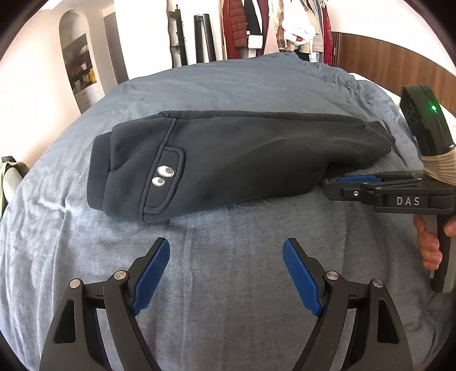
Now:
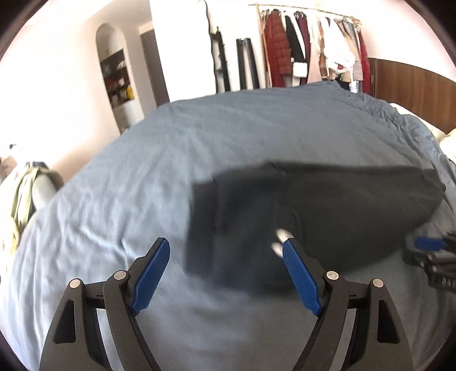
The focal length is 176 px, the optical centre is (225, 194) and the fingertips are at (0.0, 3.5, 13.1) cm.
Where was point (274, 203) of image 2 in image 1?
[160, 145]
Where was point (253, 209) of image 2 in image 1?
[140, 151]
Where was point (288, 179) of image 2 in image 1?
[178, 124]
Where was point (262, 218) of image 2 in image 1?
[146, 158]
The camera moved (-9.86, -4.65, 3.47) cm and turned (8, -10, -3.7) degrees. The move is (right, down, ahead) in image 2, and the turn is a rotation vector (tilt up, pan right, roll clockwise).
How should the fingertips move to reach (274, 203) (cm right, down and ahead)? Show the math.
In image 1: (160, 145)
Lens distortion: too large to triangulate
Depth by eye ≈ 19.8 cm
Right of the camera = (x − centre x) × depth ÷ focal length = (274 − 225) × 19.8 ÷ 176 = 5.5 cm
Down from the camera = (y − centre y) × depth ÷ focal length = (203 − 194) × 19.8 ÷ 176 = 1.0 cm
From the fingertips = (right, down, depth) − fingertips = (5.5, 1.0, 19.8) − (0.0, 3.5, 13.1) = (5.5, -2.5, 6.7) cm
If I closed now, would that point be between the fingertips? no
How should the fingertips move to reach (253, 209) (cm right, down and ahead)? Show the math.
In image 1: (140, 151)
Lens distortion: too large to triangulate
Depth by eye ≈ 19.0 cm
Right of the camera = (x − centre x) × depth ÷ focal length = (253 − 225) × 19.0 ÷ 176 = 3.0 cm
Down from the camera = (y − centre y) × depth ÷ focal length = (209 − 194) × 19.0 ÷ 176 = 1.6 cm
From the fingertips = (right, down, depth) − fingertips = (3.0, 1.6, 19.0) − (0.0, 3.5, 13.1) = (3.0, -1.9, 5.9) cm
If I closed now, would that point be between the fingertips? no
